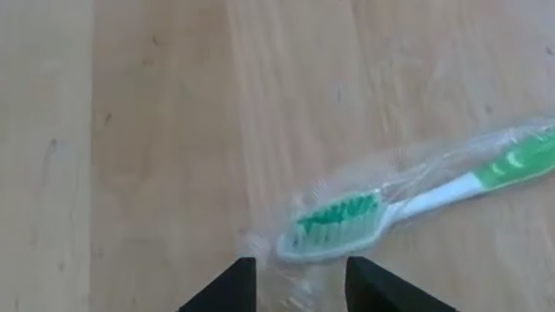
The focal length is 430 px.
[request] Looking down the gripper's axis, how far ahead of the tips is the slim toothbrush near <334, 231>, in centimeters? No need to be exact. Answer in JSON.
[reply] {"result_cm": 2}
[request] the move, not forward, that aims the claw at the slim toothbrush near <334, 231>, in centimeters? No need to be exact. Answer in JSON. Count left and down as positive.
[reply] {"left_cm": -1, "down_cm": 0}
